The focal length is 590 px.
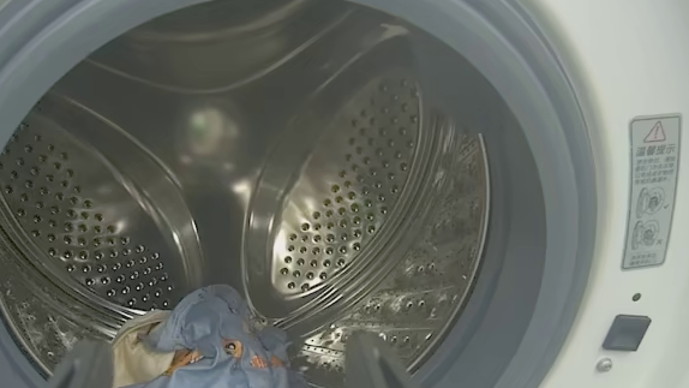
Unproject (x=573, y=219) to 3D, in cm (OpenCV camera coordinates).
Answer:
(10.4, 1.3, 29.2)

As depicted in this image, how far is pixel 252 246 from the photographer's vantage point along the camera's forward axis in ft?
1.93

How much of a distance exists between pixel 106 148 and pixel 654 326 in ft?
1.39

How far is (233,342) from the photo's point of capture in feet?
1.37

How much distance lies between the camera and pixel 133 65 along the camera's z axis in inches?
18.88

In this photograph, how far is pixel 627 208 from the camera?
300mm

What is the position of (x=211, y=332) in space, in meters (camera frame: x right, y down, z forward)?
(-0.095, 0.101, 0.411)

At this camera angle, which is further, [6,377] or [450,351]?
[450,351]

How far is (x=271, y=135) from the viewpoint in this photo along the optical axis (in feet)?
1.80

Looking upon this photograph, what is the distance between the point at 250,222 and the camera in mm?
579

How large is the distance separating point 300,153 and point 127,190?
0.546ft

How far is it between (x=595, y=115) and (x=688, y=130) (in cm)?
4.8

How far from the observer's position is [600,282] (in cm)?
31.5

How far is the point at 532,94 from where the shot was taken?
258 millimetres

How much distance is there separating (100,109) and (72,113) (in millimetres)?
24

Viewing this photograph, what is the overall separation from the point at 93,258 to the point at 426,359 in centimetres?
32.3

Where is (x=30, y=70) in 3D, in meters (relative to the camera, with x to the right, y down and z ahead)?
(-0.108, -0.043, 0.192)

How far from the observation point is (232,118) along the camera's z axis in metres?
0.53

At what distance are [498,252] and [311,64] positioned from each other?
26.8cm
